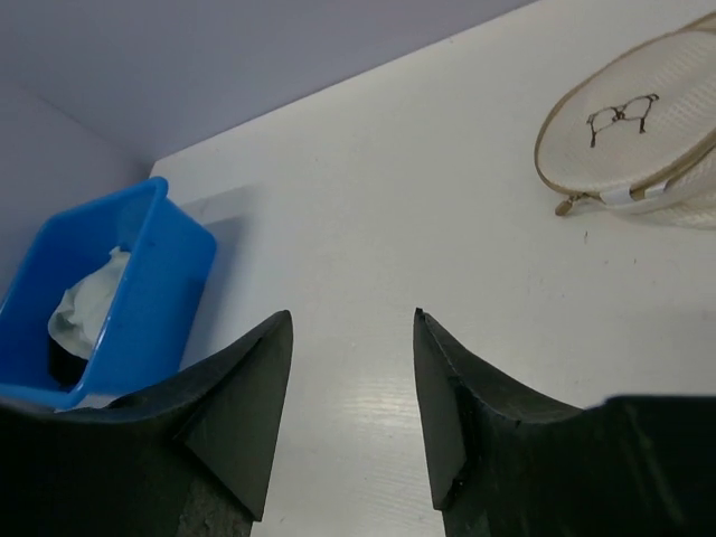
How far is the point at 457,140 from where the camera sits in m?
0.492

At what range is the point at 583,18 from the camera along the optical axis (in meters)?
0.464

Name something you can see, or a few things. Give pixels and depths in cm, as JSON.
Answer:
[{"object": "blue tub", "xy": [147, 291], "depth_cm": 54.7}]

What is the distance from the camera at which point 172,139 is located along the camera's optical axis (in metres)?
0.881

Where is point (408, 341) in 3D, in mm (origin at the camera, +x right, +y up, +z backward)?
(40, -72, -419)

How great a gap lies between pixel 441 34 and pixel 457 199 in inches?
10.71

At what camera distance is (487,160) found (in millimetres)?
458

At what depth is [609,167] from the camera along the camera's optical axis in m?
0.340

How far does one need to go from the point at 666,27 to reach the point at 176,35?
24.66 inches

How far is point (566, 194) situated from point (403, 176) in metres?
0.194

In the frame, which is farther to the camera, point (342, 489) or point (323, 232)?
point (323, 232)

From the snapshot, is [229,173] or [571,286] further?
[229,173]

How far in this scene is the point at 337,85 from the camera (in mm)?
676

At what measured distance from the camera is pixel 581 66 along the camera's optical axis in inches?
17.35

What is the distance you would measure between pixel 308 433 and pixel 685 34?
48.4 centimetres

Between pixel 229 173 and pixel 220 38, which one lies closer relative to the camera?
pixel 220 38

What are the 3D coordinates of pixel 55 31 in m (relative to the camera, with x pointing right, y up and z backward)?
(-0.484, 0.364, -0.675)

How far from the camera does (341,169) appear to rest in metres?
0.584
